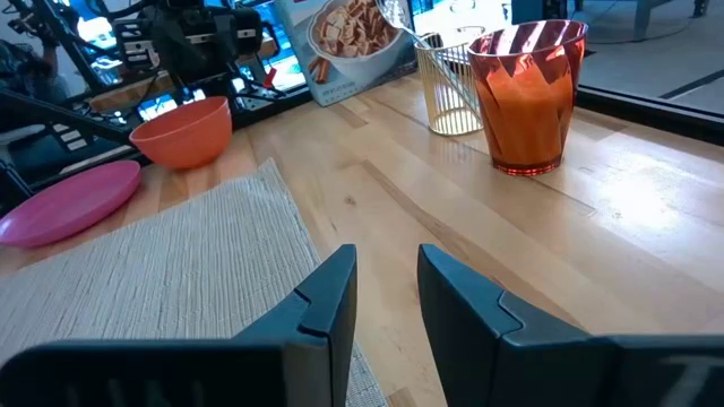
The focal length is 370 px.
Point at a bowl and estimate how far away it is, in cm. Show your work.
Pixel: (182, 139)
Endpoints: (142, 152), (231, 122)
Size in pixels = sqrt((231 - 142)**2 + (152 - 122)**2) = 94 px
Physical size ~ 13.0 cm
Depth = focal length * physical size / size in pixels = 370 * 13.0 / 94 = 51.2 cm
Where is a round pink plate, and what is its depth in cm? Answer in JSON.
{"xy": [82, 199], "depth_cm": 55.3}
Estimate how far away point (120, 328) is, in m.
0.311
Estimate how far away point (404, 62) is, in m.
0.666
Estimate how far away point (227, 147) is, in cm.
61.6
